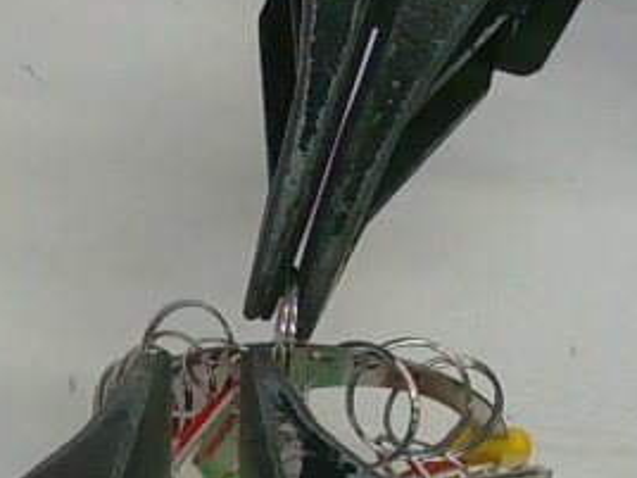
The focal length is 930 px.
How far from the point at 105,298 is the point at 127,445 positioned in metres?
0.280

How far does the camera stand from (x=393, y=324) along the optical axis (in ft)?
1.228

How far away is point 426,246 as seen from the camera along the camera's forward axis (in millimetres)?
396

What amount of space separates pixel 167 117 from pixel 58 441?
0.161m

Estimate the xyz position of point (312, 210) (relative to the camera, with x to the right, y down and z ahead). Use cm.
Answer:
(-0.1, -0.5, 15.3)

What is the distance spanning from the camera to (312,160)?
150 millimetres

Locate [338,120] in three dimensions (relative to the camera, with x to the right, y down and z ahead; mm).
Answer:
(3, -19, 149)

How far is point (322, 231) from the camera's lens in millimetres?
152

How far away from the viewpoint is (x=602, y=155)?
42.8 centimetres

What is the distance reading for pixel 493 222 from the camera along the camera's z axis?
405mm

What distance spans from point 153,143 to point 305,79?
0.915 ft

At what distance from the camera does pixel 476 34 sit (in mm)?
171

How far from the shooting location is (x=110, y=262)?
1.251 ft

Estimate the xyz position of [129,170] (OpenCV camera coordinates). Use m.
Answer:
(-0.085, -0.031, 0.408)

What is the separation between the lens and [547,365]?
369mm

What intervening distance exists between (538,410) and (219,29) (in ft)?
0.773
